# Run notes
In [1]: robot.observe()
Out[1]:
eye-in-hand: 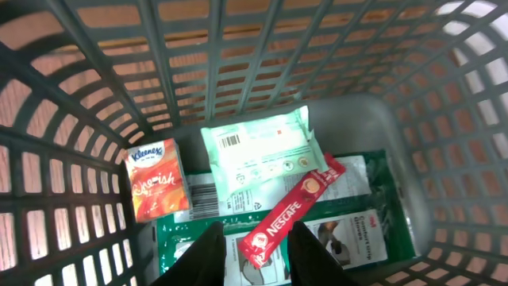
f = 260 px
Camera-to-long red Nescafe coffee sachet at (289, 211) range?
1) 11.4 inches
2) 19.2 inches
1) 11.4 inches
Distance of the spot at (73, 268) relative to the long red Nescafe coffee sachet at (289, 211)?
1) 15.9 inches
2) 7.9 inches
2) 7.9 inches
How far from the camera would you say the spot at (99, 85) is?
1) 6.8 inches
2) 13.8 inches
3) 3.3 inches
1) 6.8 inches
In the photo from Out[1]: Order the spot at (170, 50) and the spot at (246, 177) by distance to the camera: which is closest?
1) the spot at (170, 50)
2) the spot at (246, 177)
1) the spot at (170, 50)
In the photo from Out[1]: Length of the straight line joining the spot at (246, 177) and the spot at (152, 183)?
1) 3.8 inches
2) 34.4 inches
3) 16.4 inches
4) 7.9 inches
1) 3.8 inches
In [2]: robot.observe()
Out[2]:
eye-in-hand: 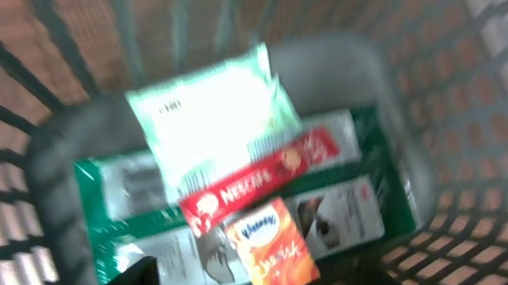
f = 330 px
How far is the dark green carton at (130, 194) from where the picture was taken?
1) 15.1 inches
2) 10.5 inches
2) 10.5 inches
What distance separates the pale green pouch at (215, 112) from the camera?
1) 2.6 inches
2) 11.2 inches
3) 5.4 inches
2) 11.2 inches
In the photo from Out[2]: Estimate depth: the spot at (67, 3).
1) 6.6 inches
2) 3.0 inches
1) 6.6 inches
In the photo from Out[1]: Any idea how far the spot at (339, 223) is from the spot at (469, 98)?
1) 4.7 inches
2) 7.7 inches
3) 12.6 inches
2) 7.7 inches
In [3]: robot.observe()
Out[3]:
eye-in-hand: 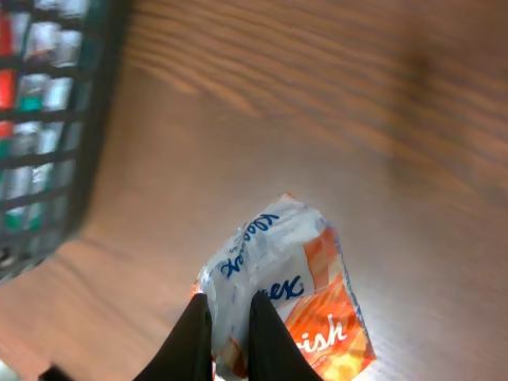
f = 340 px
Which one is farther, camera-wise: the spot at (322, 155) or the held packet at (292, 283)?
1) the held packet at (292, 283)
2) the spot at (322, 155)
2) the spot at (322, 155)
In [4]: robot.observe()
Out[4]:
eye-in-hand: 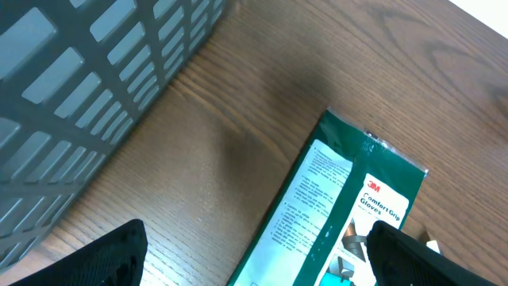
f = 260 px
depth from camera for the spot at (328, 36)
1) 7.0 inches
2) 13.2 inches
2) 13.2 inches
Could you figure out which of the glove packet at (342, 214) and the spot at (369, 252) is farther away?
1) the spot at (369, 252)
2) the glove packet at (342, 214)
2) the glove packet at (342, 214)
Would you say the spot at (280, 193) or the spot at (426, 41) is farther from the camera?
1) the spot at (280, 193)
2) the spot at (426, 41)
2) the spot at (426, 41)
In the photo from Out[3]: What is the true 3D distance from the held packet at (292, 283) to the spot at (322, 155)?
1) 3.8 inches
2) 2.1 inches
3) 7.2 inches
3) 7.2 inches
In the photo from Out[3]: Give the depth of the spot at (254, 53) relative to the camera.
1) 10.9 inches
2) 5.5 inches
1) 10.9 inches
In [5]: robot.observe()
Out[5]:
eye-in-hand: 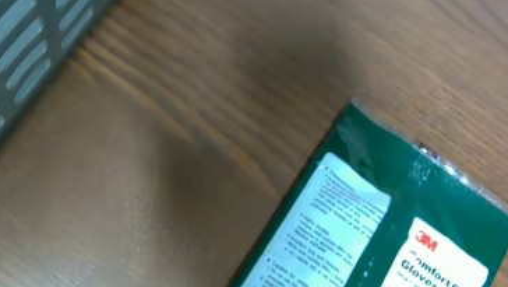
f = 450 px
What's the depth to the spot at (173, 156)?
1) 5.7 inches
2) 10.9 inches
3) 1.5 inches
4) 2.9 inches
2) 10.9 inches
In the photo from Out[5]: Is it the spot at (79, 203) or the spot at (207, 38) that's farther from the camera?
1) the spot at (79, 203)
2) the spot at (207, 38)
2) the spot at (207, 38)
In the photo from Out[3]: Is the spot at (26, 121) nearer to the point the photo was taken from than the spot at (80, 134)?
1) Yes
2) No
1) Yes
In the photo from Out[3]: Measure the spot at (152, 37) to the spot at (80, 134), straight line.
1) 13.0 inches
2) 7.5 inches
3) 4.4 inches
3) 4.4 inches
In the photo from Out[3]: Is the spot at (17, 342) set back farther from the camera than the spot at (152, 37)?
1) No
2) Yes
2) Yes
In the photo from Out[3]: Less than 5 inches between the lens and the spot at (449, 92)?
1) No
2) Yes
1) No
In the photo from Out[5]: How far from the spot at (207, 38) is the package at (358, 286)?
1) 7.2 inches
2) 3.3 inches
1) 7.2 inches
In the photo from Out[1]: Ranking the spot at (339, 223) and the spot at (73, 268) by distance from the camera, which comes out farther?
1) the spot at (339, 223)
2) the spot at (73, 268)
1) the spot at (339, 223)
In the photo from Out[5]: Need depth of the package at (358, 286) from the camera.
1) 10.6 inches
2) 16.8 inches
1) 10.6 inches
